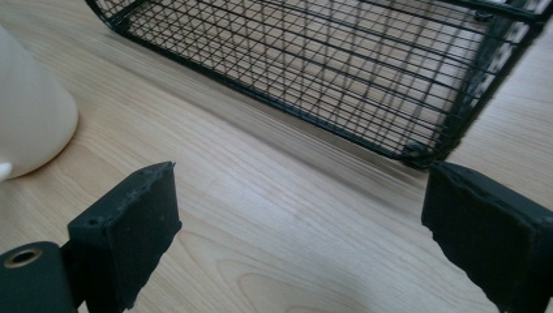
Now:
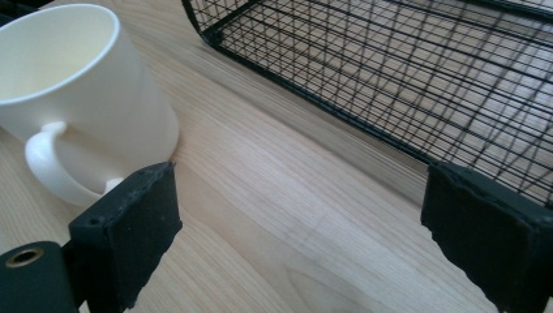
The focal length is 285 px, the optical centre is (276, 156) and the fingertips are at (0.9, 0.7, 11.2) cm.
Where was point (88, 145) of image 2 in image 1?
out of view
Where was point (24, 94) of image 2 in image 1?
out of view
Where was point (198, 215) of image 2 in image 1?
[95, 192]
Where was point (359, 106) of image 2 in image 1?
[280, 89]
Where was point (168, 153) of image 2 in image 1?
[67, 137]
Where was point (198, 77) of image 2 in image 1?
[103, 63]
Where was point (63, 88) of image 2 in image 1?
out of view
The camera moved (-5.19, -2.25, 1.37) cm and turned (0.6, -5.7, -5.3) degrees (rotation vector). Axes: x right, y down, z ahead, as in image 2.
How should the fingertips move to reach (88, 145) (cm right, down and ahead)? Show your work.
Match in image 1: out of view, so can't triangulate
Depth ≈ 14.8 cm
Right of the camera = (x - centre x) · depth / focal length = (88 - 276) · 14.8 / 285 = -9.8 cm
Down from the camera = (y - centre y) · depth / focal length = (145 - 156) · 14.8 / 285 = -0.6 cm
Offset = (right, down, depth) - fingertips = (-9.8, -0.6, 14.8) - (0.9, 0.7, 11.2) = (-10.7, -1.3, 3.6) cm
Would closing now pinch that exact spot? no
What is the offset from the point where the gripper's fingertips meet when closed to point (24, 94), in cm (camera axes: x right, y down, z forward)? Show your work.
Match in image 1: out of view, so can't triangulate
Depth ≈ 17.2 cm
Right of the camera ≈ -15.4 cm
Down from the camera ≈ -3.8 cm
Offset = (right, down, depth) - fingertips = (-15.4, -3.8, 17.2) - (0.9, 0.7, 11.2) = (-16.3, -4.5, 6.0) cm
Would closing now pinch that exact spot? no
